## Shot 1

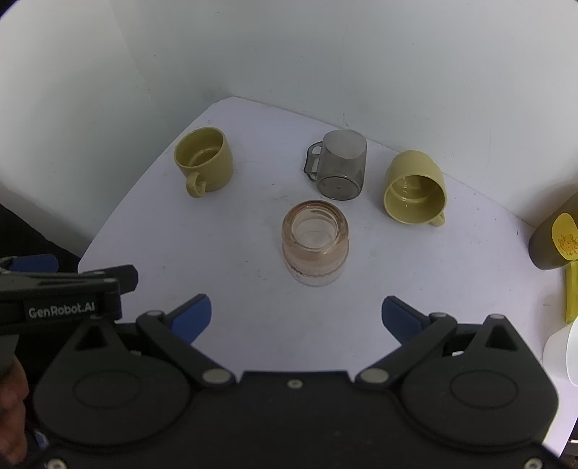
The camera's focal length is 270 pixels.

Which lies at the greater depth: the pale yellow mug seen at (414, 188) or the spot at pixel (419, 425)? The pale yellow mug seen at (414, 188).
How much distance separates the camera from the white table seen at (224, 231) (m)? 0.397 m.
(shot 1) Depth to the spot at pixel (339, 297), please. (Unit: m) 0.342 m.
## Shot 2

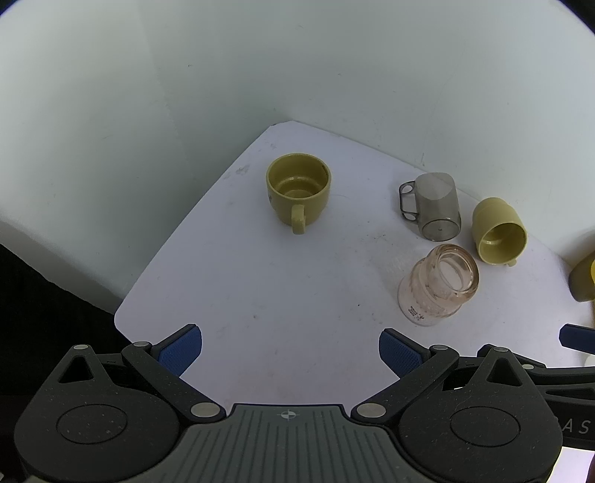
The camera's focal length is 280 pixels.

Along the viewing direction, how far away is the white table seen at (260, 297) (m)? 0.378 m.
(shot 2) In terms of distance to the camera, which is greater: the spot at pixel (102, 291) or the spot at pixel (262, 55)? The spot at pixel (102, 291).
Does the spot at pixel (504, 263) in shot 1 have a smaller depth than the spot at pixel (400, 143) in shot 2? Yes.
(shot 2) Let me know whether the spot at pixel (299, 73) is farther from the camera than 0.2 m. Yes.
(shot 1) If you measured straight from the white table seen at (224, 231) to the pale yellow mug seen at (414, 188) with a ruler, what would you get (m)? 0.292 m.
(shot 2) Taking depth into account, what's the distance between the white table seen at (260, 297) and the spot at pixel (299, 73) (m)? 0.428 m.
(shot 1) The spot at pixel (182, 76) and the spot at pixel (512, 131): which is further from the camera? The spot at pixel (182, 76).
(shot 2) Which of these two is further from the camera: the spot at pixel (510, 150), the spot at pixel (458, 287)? The spot at pixel (510, 150).
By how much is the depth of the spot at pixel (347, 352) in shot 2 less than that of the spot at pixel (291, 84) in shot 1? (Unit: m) 0.084 m.
